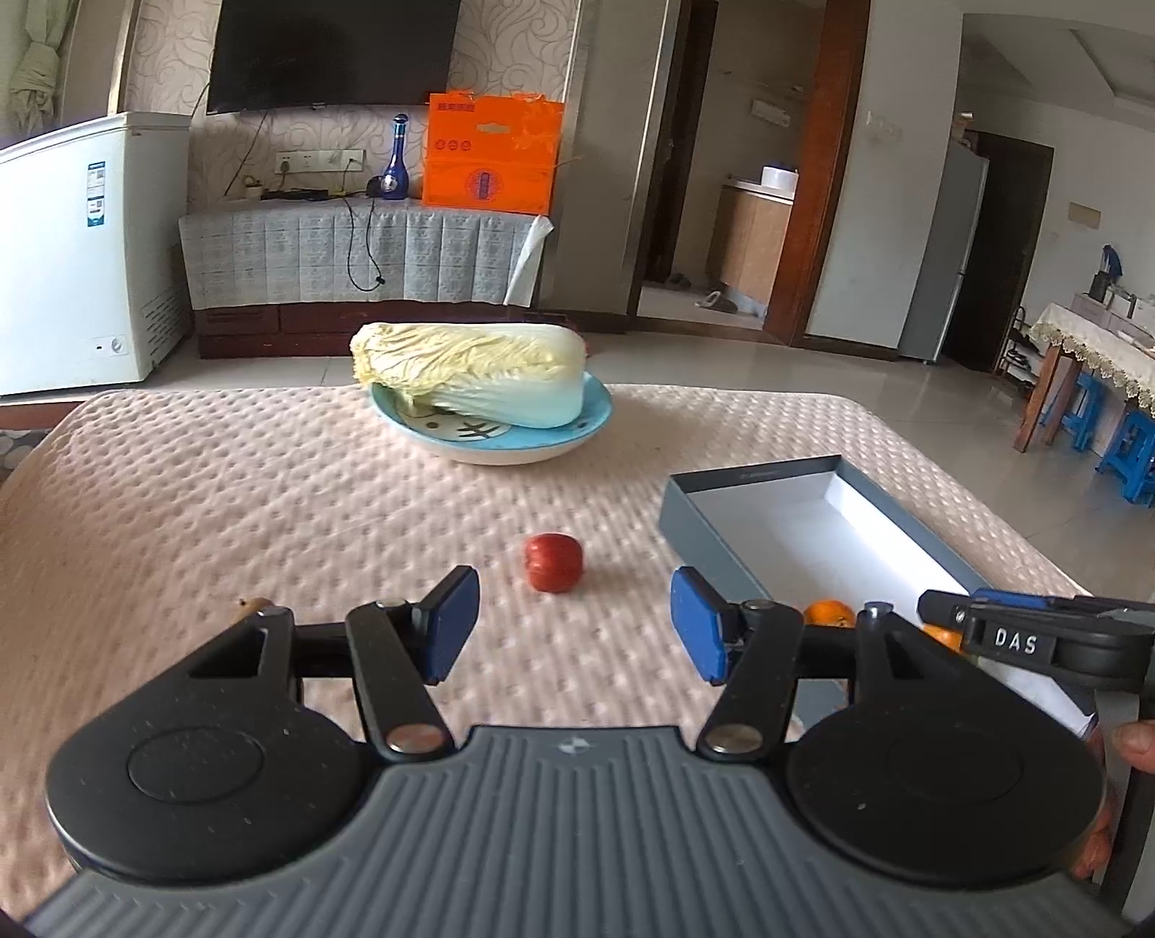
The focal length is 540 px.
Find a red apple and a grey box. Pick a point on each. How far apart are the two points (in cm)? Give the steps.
Red apple: at (553, 561), depth: about 28.9 cm
Grey box: at (730, 491), depth: about 37.3 cm
Difference across the image: about 12.6 cm
Depth difference = 37.3 - 28.9 = 8.4 cm
Total distance = sqrt(difference across the image^2 + depth difference^2) = sqrt(12.6^2 + 8.4^2) = 15.1 cm
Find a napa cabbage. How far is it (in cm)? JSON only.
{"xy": [470, 372], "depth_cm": 40.8}
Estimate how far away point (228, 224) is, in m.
1.322
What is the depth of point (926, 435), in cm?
201.4
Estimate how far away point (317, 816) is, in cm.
4.4
